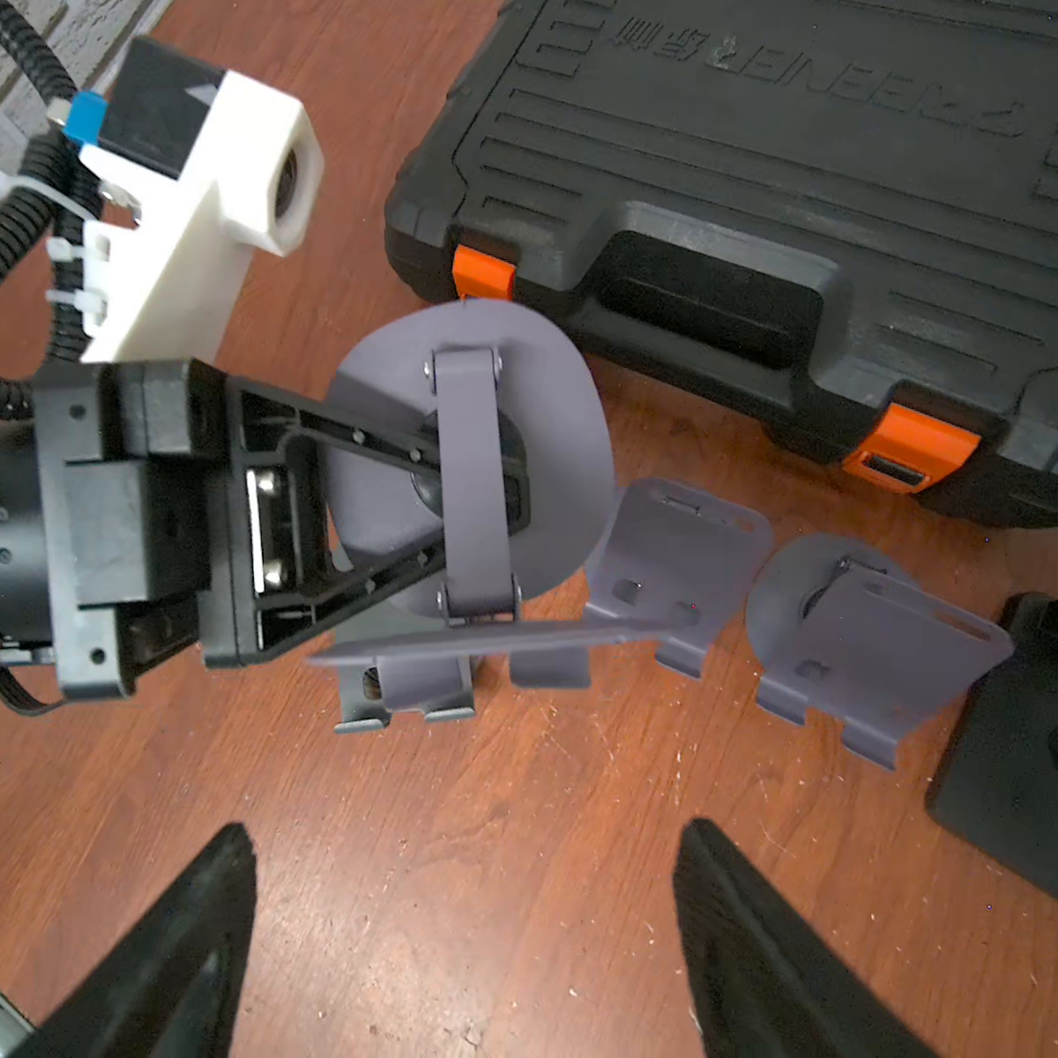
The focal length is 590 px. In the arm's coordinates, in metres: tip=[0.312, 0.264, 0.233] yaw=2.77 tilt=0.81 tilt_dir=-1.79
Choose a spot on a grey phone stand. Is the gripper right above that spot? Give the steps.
Grey phone stand: at (532, 413)
Spot straight below the gripper: (540, 776)
Offset right in the picture ≈ 0.009 m
Offset up in the picture ≈ 0.098 m
Picture right, in the arm's axes = (cos(yaw), sin(yaw)) = (cos(2.77), sin(2.77)) = (-0.932, 0.363)
Picture up, in the arm's axes = (-sin(yaw), cos(yaw)) = (-0.363, -0.932)
Move = offset right × picture right + offset up × picture up = 0.009 × (-0.932, 0.363) + 0.098 × (-0.363, -0.932) = (-0.044, -0.088) m
Goal = tip + move = (0.312, 0.264) + (-0.044, -0.088) = (0.268, 0.176) m
Length of the move = √((-0.044)² + (-0.088)²) = 0.098 m
Lined up (within 0.02 m)? 0.098 ≥ 0.02, so no
